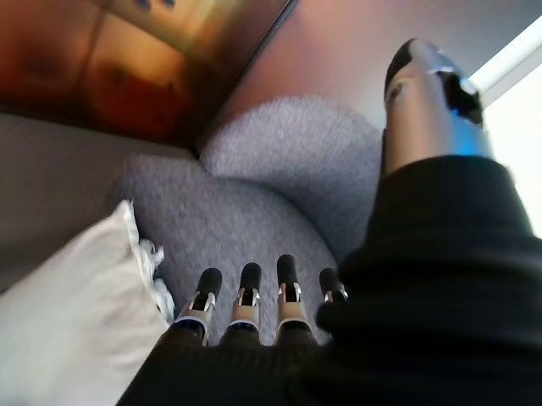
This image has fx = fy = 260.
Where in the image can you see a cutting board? no cutting board in this image
Do you have the cushion in sight? yes
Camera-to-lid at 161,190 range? not found
